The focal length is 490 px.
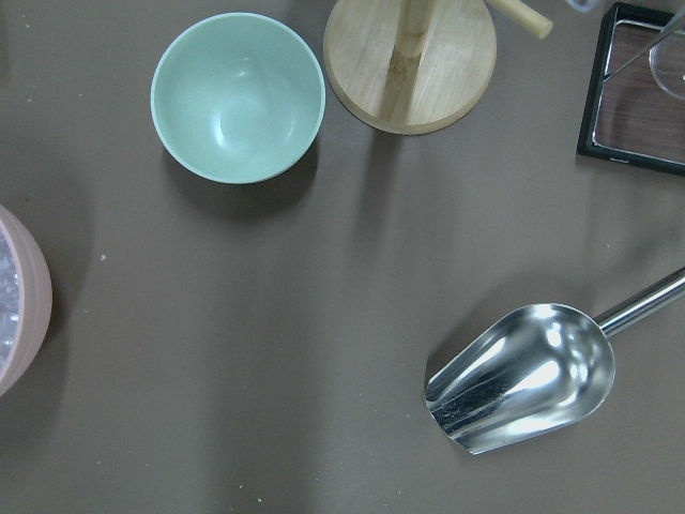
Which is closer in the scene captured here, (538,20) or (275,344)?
(538,20)

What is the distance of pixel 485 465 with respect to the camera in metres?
0.412

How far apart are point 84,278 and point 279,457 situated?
0.747 ft

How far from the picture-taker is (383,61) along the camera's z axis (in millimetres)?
426

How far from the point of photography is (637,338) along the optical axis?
416mm

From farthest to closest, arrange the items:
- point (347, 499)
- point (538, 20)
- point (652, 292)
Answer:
point (347, 499) > point (652, 292) > point (538, 20)

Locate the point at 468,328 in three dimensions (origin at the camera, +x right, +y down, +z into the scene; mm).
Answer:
(105, 62, 420)

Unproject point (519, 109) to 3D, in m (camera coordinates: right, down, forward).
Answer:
(0.153, -0.127, 0.430)

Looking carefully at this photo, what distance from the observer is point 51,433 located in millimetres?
420

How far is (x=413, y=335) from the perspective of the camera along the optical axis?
0.420 metres

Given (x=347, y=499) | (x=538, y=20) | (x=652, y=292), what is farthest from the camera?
(x=347, y=499)

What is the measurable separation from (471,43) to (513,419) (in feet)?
1.034

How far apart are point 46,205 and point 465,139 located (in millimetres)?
370

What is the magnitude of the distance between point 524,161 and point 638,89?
0.115 metres

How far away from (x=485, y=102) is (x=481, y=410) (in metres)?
0.261

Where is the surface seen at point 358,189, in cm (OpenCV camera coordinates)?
(1.2, -5.7, 42.8)

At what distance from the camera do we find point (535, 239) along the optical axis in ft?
1.388

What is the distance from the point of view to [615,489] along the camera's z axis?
0.409 meters

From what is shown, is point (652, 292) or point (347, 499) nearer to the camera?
point (652, 292)

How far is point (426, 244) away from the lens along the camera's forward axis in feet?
1.392

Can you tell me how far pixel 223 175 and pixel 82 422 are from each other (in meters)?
0.243

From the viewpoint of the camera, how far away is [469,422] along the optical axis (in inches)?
15.77

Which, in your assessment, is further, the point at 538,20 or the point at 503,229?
the point at 503,229
